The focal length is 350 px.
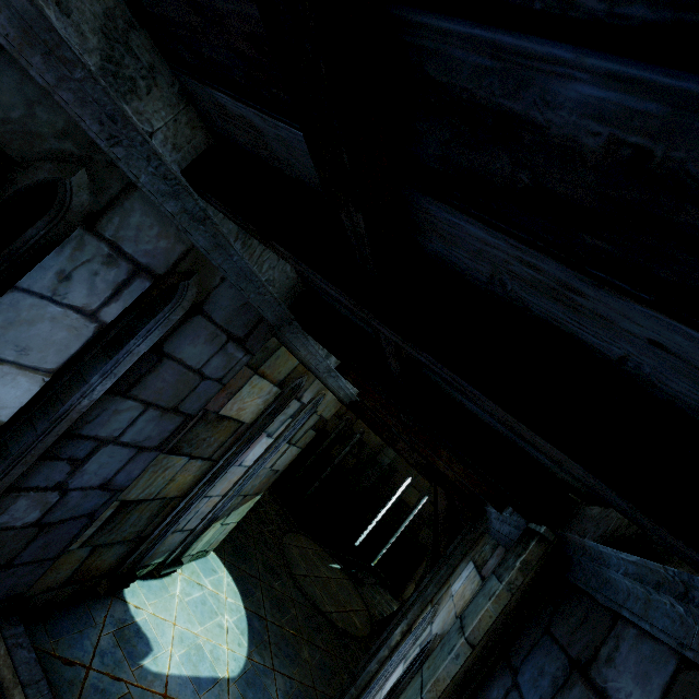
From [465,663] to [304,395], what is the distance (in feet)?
12.4

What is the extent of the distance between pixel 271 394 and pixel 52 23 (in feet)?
12.7

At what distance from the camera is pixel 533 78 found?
624 mm

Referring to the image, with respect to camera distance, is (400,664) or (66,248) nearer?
(66,248)

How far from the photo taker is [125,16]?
4.92ft

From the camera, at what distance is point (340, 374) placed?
5.32 m

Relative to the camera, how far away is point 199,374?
11.1 feet

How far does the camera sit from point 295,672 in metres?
5.84

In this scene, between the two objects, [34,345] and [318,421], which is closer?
[34,345]

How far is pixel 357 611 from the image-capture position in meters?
9.48

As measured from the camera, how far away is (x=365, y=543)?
13.7 m

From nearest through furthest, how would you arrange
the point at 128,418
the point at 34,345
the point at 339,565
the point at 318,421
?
the point at 34,345 < the point at 128,418 < the point at 318,421 < the point at 339,565

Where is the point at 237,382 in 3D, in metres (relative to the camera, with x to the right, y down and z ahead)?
(-1.28, 0.38, 4.00)

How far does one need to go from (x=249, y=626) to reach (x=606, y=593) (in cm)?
621

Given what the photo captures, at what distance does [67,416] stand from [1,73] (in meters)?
2.11

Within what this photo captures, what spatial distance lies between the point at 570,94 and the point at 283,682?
7580mm

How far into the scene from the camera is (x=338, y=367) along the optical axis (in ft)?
17.4

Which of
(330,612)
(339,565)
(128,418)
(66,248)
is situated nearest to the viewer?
(66,248)

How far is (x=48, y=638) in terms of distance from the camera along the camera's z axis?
3.60 metres

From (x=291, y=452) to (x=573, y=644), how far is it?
540 cm

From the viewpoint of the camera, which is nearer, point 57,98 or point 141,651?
point 57,98

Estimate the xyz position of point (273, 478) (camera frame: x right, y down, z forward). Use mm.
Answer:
(-1471, 2508, 6773)

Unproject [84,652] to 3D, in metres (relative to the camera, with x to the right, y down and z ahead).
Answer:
(-2.83, 3.24, 3.73)
